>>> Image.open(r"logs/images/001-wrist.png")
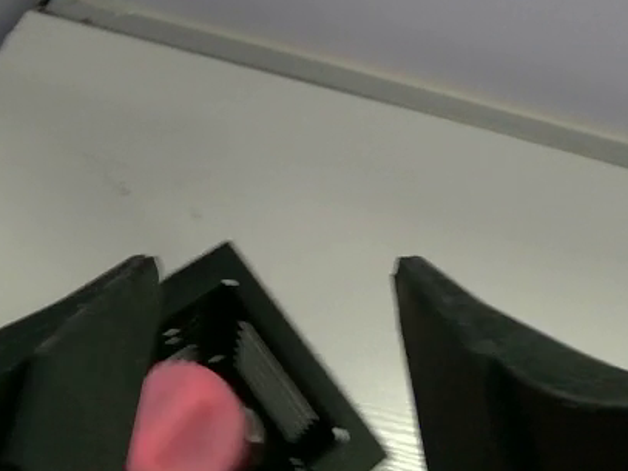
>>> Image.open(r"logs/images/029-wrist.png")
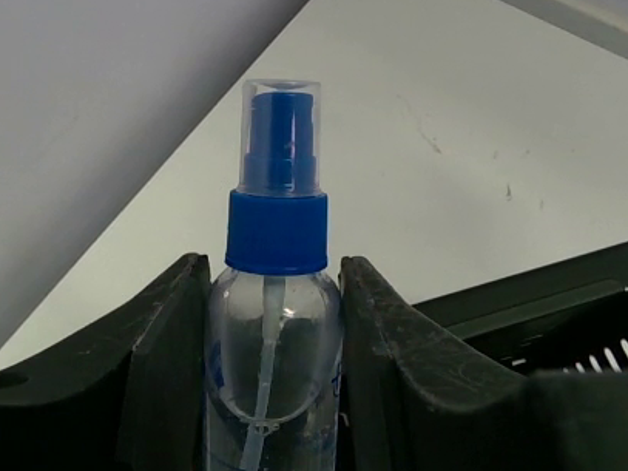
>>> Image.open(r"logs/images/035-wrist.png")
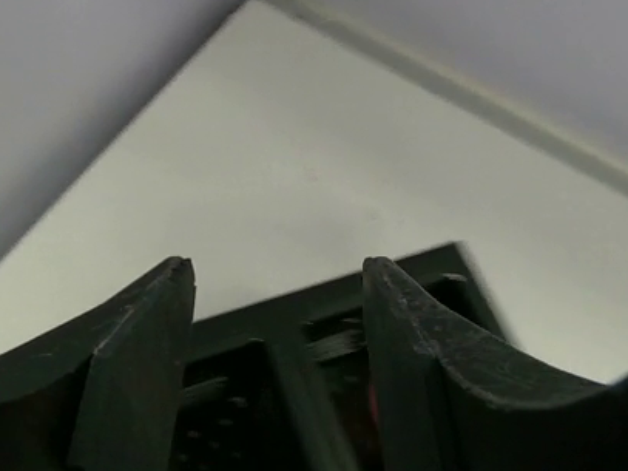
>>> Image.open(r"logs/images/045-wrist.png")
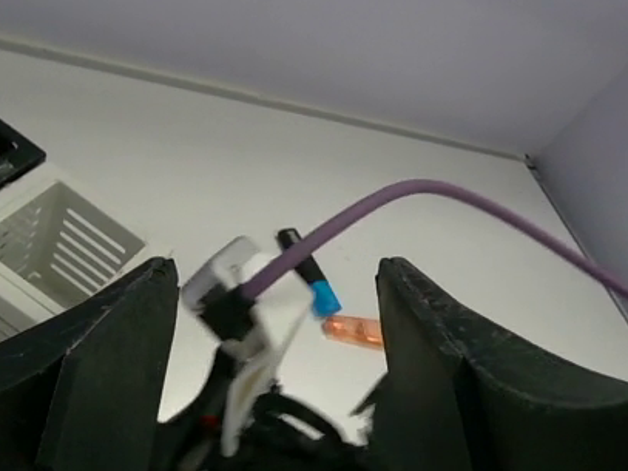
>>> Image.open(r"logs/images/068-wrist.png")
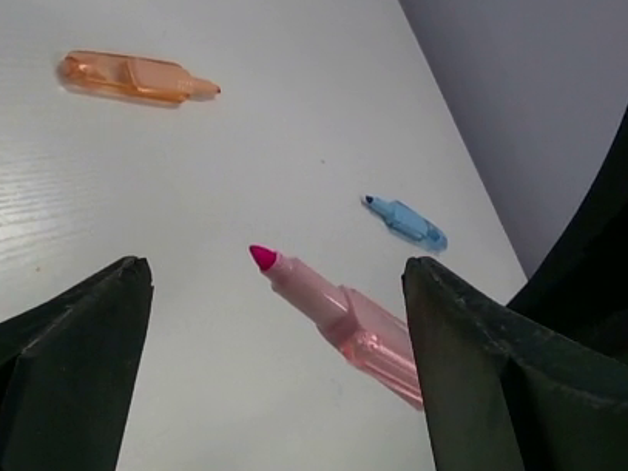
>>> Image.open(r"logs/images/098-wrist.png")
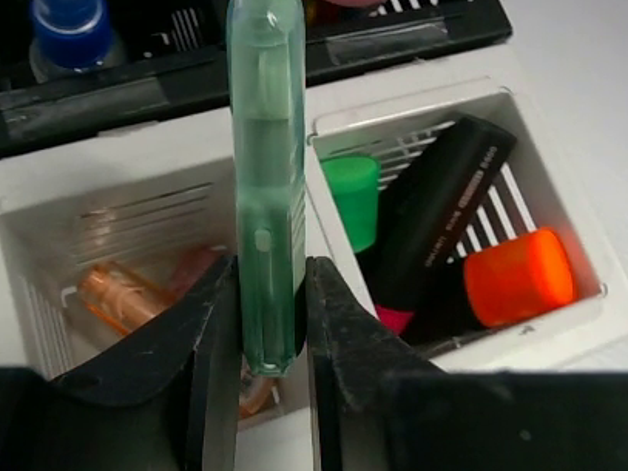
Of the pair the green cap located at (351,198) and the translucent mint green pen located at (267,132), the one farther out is the green cap.
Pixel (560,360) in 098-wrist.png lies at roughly 0.180 m from the camera.
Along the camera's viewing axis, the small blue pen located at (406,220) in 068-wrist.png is 0.537 m out.
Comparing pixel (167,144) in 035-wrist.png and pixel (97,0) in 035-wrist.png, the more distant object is pixel (167,144) in 035-wrist.png.
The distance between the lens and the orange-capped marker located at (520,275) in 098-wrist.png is 0.195 m.
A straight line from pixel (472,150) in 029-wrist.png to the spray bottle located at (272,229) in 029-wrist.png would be 0.268 m long.
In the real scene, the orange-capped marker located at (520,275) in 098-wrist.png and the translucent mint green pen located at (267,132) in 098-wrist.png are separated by 0.127 m, point to point.
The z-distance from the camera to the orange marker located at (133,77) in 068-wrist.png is 0.355 m.
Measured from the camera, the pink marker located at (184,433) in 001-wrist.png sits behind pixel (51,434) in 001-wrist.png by 0.104 m.
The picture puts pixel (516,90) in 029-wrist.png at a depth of 0.387 m.
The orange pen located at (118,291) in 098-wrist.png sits 0.227 m from the camera.
